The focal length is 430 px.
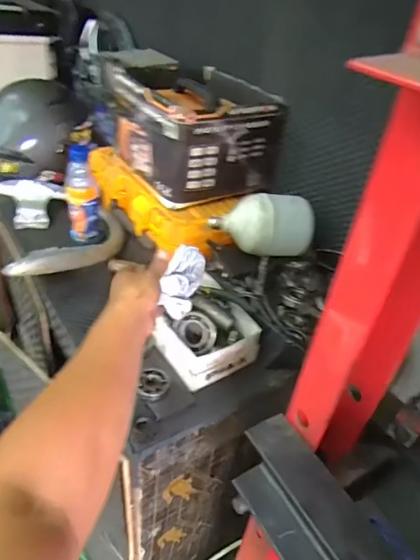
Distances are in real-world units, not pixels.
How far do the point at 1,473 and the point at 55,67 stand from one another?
1.641 metres

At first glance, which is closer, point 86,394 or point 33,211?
point 86,394

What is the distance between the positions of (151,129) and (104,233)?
261 millimetres

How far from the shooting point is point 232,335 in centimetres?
69.5

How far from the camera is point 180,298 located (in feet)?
2.160

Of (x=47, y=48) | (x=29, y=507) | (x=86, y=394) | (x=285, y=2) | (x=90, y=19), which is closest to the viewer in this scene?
(x=29, y=507)

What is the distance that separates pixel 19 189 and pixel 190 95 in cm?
47.2

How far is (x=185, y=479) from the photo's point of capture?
72.5 cm

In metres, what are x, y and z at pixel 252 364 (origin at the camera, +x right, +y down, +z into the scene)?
(0.073, 0.146, 0.741)

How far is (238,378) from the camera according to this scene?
72.8cm

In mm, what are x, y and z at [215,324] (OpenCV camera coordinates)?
(9, 70, 681)

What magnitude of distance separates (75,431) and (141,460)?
29.0cm

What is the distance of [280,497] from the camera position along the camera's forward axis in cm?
51.5

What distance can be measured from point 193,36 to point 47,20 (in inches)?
26.46

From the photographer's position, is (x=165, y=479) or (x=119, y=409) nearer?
(x=119, y=409)

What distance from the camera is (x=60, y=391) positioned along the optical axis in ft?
1.242

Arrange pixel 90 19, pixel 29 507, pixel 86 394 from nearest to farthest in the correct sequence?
pixel 29 507, pixel 86 394, pixel 90 19

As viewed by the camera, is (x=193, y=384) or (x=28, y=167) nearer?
(x=193, y=384)

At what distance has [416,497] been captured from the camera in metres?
0.537

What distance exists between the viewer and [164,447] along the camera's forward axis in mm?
633

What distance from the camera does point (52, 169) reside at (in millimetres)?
1052

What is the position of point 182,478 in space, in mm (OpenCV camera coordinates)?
(-46, 331, 715)

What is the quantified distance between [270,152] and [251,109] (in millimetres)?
124
